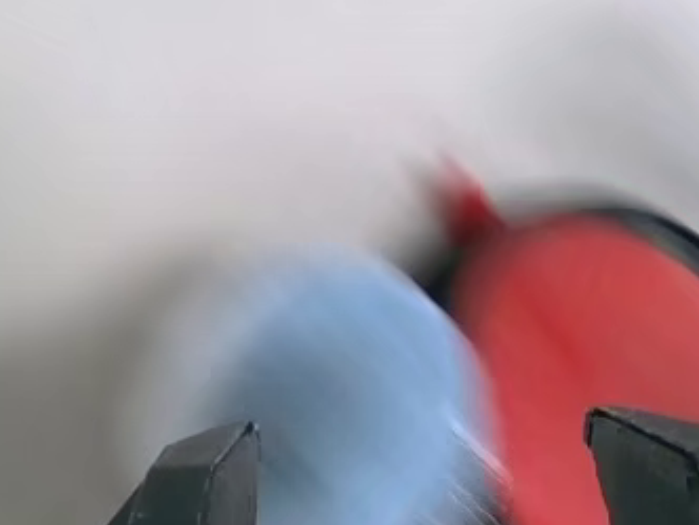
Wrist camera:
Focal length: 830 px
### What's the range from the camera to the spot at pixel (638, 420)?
~9.8 cm

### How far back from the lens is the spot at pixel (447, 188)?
~29.1 cm

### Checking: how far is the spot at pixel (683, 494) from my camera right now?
~8.0 cm

